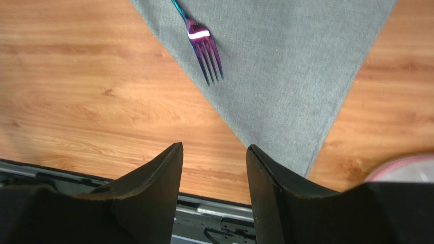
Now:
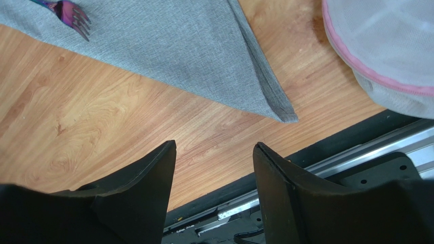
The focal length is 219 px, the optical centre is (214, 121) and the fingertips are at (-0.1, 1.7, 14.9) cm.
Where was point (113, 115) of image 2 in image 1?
[171, 118]
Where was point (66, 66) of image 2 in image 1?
[158, 62]
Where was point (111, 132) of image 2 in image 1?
[158, 125]
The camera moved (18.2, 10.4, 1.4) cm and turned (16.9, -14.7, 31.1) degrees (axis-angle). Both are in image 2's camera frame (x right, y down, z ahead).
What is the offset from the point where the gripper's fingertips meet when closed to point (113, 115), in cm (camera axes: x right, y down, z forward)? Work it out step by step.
Same point in image 1: (171, 118)
Lens distortion: small
With the camera's turn undone = (171, 118) rotated by (-16.9, 14.7, -31.1) degrees = (247, 190)
Disparity in x = 247 - 113 = 134 px
Pixels from centre = 247 - 214 = 33 px
Depth = (focal length * move right - pixels from centre * move ahead) / disparity = (219 * 18.2 - 33 * 1.4) / 134 = (3985.8 - 46.2) / 134 = 3939.6 / 134 = 29.4 cm
Right of the camera = (x - centre x) * depth / focal length = (113 - 214) * 29.4 / 219 = -13.6 cm
Down from the camera = (y - centre y) * depth / focal length = (115 - 121) * 29.4 / 219 = -0.8 cm
From the fingertips = (right, down, depth) - fingertips = (-13.6, -0.8, 29.4) - (-0.1, 1.7, 14.9) = (-13.5, -2.5, 14.5) cm
If I closed now, would that point be between the fingertips? no
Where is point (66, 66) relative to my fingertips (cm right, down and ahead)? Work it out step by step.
Same point in image 1: (158, 62)
Lens distortion: small
With the camera's turn undone = (158, 62) rotated by (-16.9, 14.7, -31.1) degrees = (209, 147)
Disparity in x = 209 - 66 = 143 px
Pixels from centre = 209 - 214 = -5 px
Depth = (focal length * move right - pixels from centre * move ahead) / disparity = (219 * 18.2 - (-5) * 1.4) / 143 = (3985.8 - (-7)) / 143 = 3992.8 / 143 = 27.9 cm
Right of the camera ~ -19.0 cm
Down from the camera ~ -7.1 cm
From the fingertips = (right, down, depth) - fingertips = (-19.0, -7.1, 27.9) - (-0.1, 1.7, 14.9) = (-18.9, -8.8, 13.0) cm
If I closed now, would that point be between the fingertips? no
